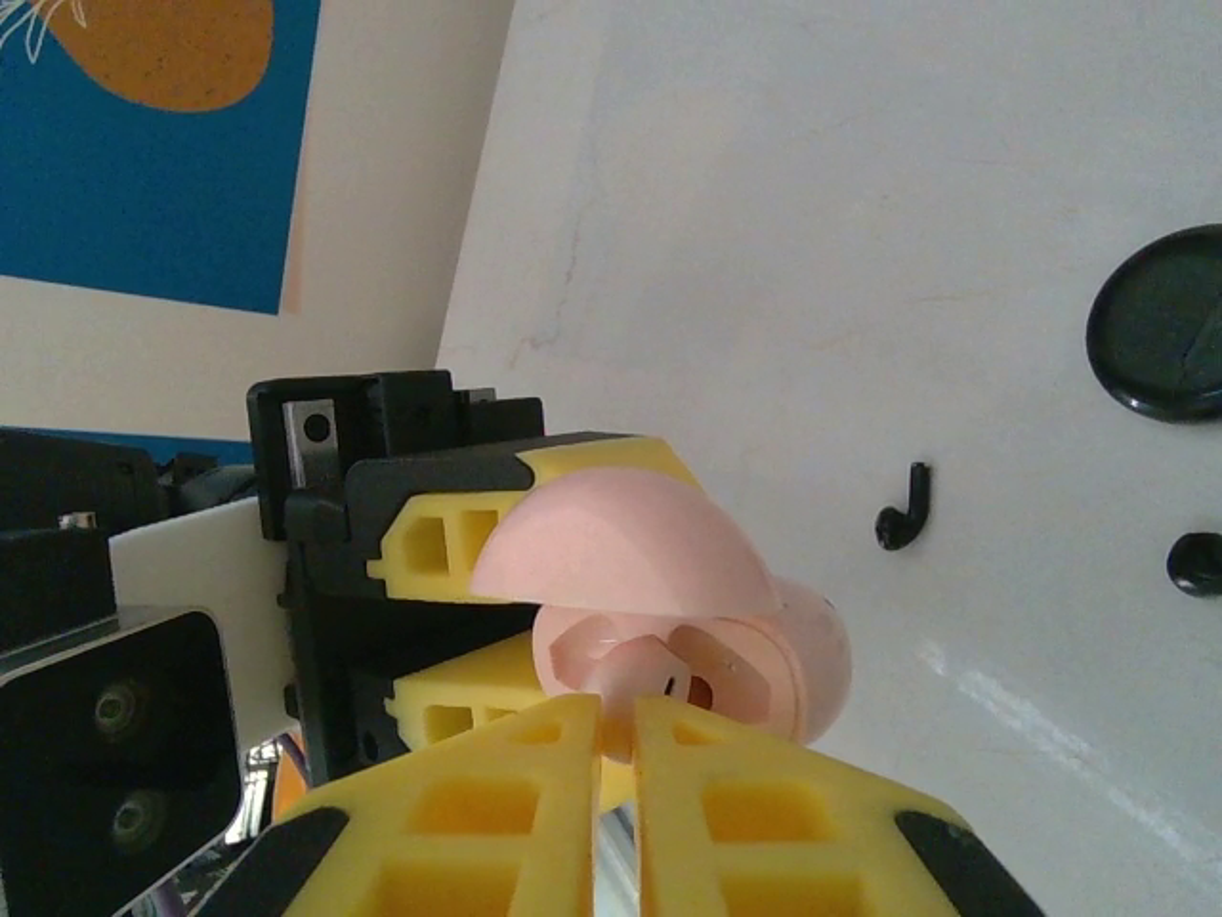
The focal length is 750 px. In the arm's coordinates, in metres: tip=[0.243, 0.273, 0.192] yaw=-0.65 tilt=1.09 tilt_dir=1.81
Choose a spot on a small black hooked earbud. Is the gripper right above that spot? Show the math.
Small black hooked earbud: pixel (900, 522)
Going straight down, the gripper lands at: (1194, 640)
Gap right in the picture ≈ -0.082 m
Gap up in the picture ≈ 0.033 m
Picture right, in the arm's axes = (cos(yaw), sin(yaw)) = (cos(-0.65), sin(-0.65)) = (0.796, -0.605)
Picture up, in the arm's axes = (-sin(yaw), cos(yaw)) = (0.605, 0.796)
Move = gap right × picture right + gap up × picture up = -0.082 × (0.796, -0.605) + 0.033 × (0.605, 0.796) = (-0.045, 0.076) m
Target = tip + move = (0.243, 0.273) + (-0.045, 0.076) = (0.198, 0.349) m
Length of the move = √((-0.045)² + 0.076²) = 0.088 m
Lined up (within 0.02 m)? 0.088 ≥ 0.02, so no
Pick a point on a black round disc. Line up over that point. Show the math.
Black round disc: pixel (1165, 325)
Going straight down, the gripper lands at: (1194, 640)
Gap right in the picture ≈ 0.007 m, ignoring height (the point only appears left of the landing spot because of the viewpoint)
Gap up in the picture ≈ 0.080 m
Picture right, in the arm's axes = (cos(yaw), sin(yaw)) = (cos(-0.65), sin(-0.65)) = (0.796, -0.605)
Picture up, in the arm's axes = (-sin(yaw), cos(yaw)) = (0.605, 0.796)
Move = gap right × picture right + gap up × picture up = 0.007 × (0.796, -0.605) + 0.080 × (0.605, 0.796) = (0.054, 0.059) m
Target = tip + move = (0.243, 0.273) + (0.054, 0.059) = (0.297, 0.332) m
Length of the move = √(0.054² + 0.059²) = 0.080 m
Lined up before moving (within 0.02 m)? 0.080 ≥ 0.02, so no
